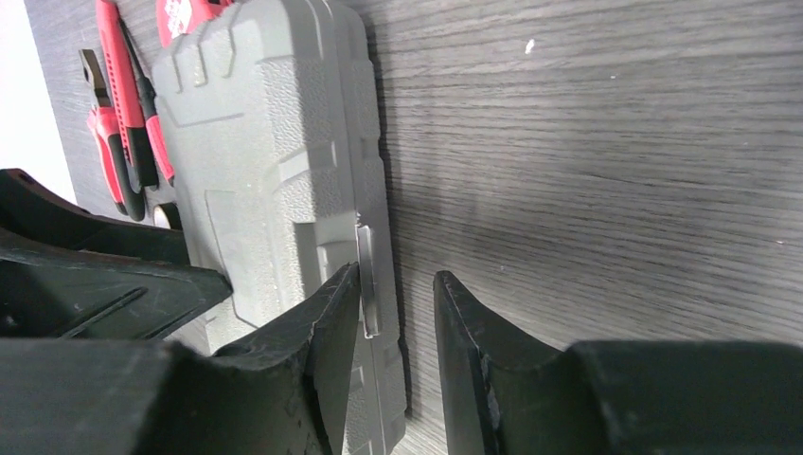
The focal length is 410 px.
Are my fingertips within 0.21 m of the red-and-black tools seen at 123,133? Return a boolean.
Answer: false
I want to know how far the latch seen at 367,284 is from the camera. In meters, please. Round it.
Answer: ~0.15 m
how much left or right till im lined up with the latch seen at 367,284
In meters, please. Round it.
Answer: 0.01 m to the left
